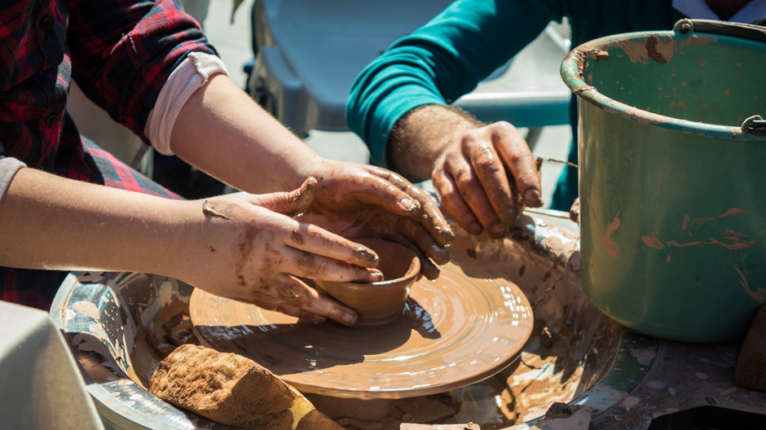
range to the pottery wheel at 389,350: 98.1 cm.
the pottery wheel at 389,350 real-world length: 30.0 cm.
